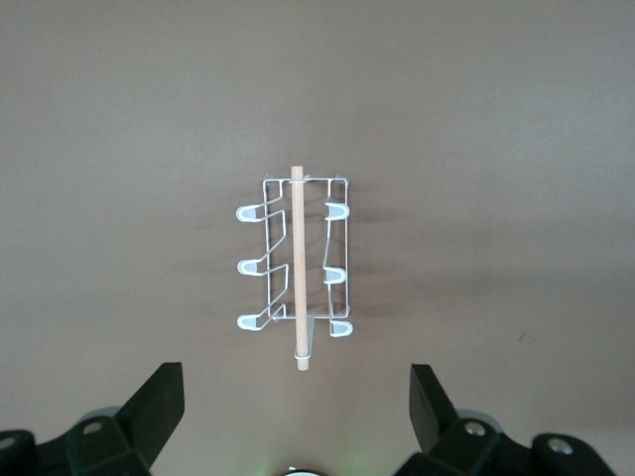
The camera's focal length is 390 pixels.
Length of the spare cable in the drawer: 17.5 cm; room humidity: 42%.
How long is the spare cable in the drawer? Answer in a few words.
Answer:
17.5 cm
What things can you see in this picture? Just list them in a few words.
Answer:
White wire rack, wooden rod, black gripper fingers, part of a round object, grey surface
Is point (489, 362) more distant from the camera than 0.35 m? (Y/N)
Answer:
Y
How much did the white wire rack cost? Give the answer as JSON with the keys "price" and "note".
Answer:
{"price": null, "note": "The photo doesn't show what the rack cost, so I can't tell."}
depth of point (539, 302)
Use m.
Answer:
The depth is 0.637 m.
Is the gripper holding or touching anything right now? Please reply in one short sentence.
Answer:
No, the gripper's open fingers aren't holding or touching anything.
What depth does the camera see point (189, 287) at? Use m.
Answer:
Approximately 0.648 m.
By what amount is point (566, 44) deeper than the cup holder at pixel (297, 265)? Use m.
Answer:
Depth difference is 0.118 m.
